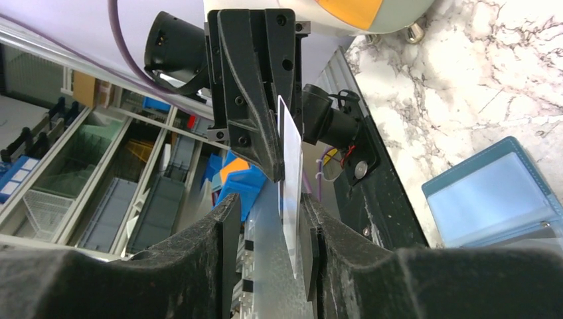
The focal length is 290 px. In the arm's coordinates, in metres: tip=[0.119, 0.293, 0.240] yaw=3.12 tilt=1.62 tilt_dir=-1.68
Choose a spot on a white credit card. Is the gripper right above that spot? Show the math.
White credit card: at (290, 185)
Where the gripper would land: (284, 201)
Gap right in the image ≈ 0.010 m
Gap up in the image ≈ 0.002 m
Image right, in the arm's axes = (cos(yaw), sin(yaw)) = (cos(3.12), sin(3.12)) = (-1.000, 0.022)
Image up, in the arm's axes = (-sin(yaw), cos(yaw)) = (-0.022, -1.000)
Move = gap right * image right + gap up * image up = 0.010 * (-1.000, 0.022) + 0.002 * (-0.022, -1.000) = (-0.010, -0.002) m
Target = tip + move = (0.119, 0.293) + (-0.010, -0.002) = (0.109, 0.291) m
Distance to move = sqrt((-0.010)^2 + (-0.002)^2) = 0.010 m
Lined up (within 0.02 m)? 0.010 < 0.02, so yes
